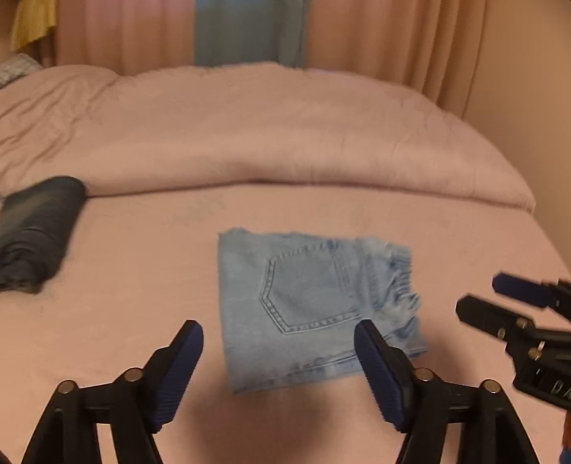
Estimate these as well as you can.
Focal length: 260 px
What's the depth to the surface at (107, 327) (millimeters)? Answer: Roughly 249 mm from the viewpoint.
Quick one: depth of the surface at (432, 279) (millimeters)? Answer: Around 336 mm.
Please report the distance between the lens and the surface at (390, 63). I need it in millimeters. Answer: The camera is 952 mm from the surface at (390, 63).
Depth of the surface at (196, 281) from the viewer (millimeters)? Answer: 310 mm, roughly.
